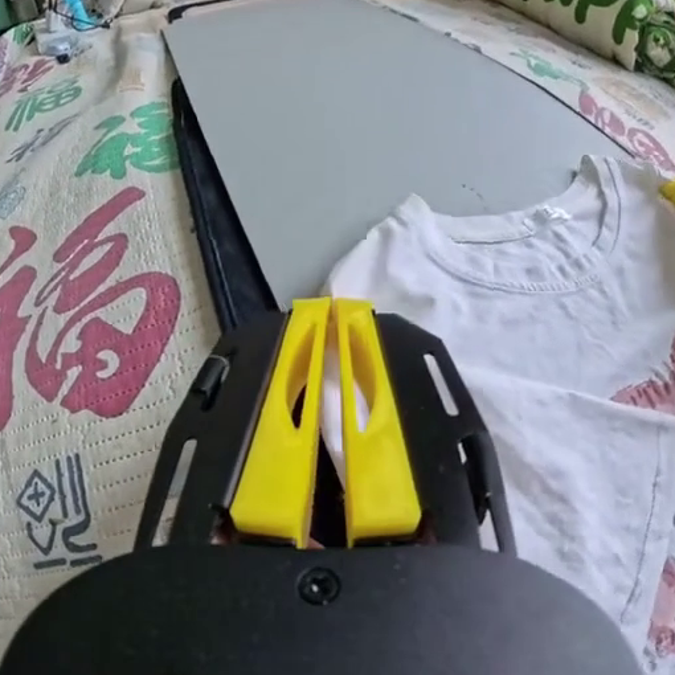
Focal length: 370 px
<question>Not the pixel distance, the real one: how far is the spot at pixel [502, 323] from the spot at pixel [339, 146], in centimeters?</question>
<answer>31.9 centimeters</answer>
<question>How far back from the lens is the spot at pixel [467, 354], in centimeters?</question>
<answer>32.1 centimeters</answer>
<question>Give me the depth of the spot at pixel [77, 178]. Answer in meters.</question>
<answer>0.461 meters</answer>
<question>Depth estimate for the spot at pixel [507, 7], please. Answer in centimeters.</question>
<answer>116.6 centimeters</answer>
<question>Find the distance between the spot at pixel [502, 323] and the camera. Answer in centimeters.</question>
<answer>33.7 centimeters</answer>
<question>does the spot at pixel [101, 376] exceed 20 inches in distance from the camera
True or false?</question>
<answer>False</answer>
